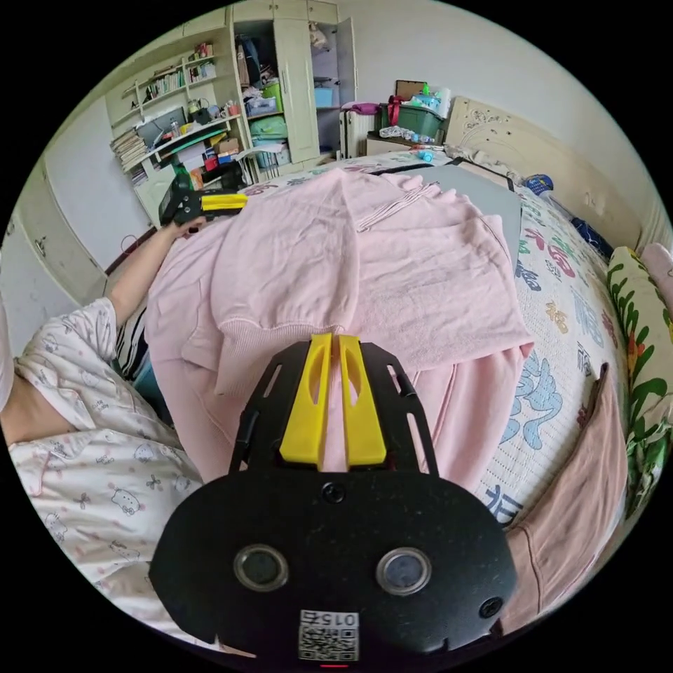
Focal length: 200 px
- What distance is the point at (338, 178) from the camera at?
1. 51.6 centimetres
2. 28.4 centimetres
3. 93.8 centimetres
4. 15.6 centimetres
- 1.
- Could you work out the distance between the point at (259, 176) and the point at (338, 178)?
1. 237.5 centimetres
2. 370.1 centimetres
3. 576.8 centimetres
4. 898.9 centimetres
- 1.
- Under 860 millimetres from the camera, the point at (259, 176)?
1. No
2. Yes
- 1.
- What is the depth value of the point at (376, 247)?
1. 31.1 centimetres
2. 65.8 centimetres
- 1.
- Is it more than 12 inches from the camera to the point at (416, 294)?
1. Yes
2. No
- 2.
